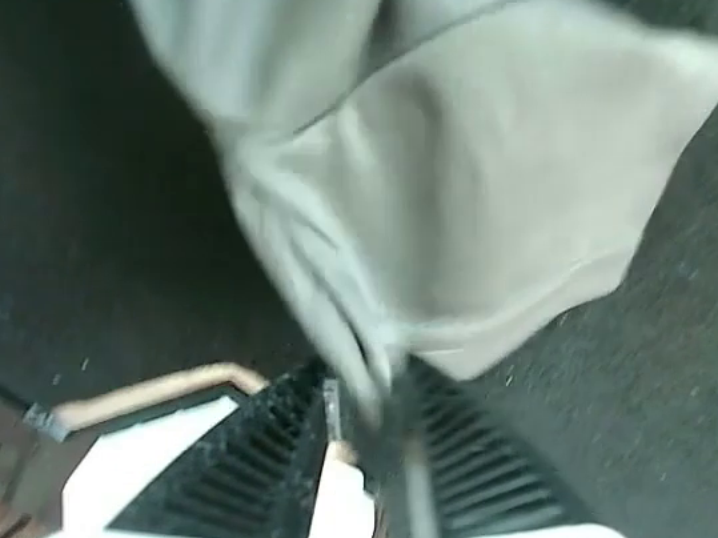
What is the distance between the camera and the spot at x=76, y=20, in inches? 6 in
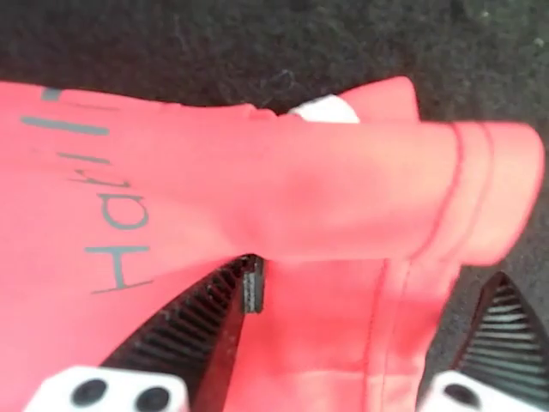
What is the distance between the camera and the spot at x=218, y=342, in inches? 4 in
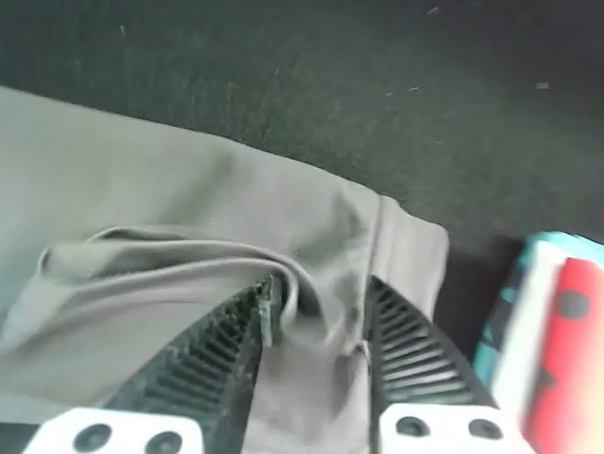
What is the distance between the camera and the spot at x=86, y=24, in inches? 6 in
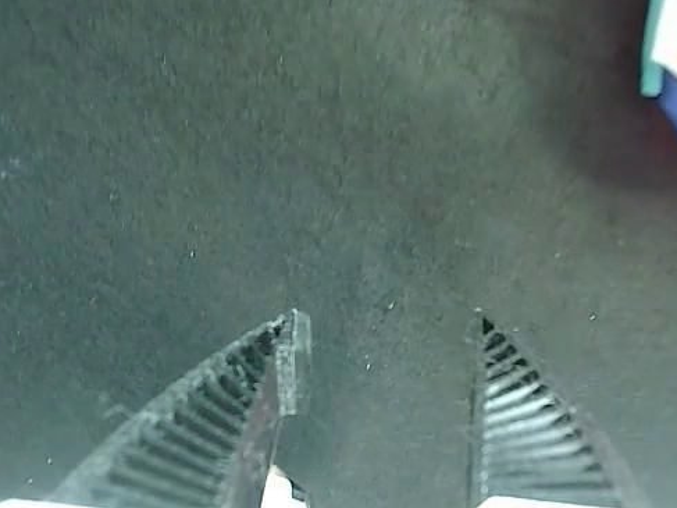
What is the distance between the camera and the spot at x=378, y=228, in inches? 10 in
